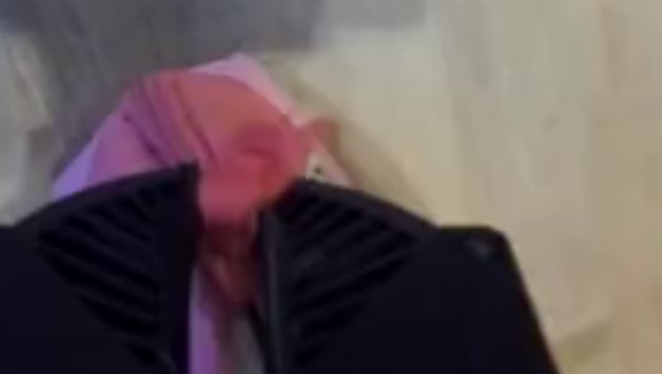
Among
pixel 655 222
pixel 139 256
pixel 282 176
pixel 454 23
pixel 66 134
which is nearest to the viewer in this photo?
pixel 139 256

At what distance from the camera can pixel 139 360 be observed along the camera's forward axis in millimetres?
140

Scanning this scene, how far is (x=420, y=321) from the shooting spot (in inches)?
5.93

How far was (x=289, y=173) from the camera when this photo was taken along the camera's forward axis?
7.52 inches

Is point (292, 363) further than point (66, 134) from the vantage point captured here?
No

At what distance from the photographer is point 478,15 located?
0.977 feet

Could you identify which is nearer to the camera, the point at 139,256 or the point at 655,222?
the point at 139,256

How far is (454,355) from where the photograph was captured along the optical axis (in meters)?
0.145

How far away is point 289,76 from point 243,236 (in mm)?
113

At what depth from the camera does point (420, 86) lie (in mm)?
299

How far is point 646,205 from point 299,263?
8.02 inches

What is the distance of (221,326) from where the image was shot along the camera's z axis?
18.2 cm

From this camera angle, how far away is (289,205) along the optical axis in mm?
182

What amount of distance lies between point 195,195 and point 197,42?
103 millimetres

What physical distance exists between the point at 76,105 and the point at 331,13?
86mm

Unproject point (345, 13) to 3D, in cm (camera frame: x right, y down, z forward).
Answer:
(0.4, -5.6, 28.5)

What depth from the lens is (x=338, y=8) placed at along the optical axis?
0.284m

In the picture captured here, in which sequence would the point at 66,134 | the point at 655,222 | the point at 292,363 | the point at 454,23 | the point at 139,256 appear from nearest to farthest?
the point at 292,363
the point at 139,256
the point at 66,134
the point at 454,23
the point at 655,222

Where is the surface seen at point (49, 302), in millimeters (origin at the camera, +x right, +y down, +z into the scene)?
(-47, 19, 147)

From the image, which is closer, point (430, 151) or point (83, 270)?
point (83, 270)

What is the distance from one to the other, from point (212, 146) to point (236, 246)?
0.026 m

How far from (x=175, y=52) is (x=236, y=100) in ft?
0.249

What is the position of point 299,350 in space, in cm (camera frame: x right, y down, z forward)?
(-0.5, 2.6, 14.5)
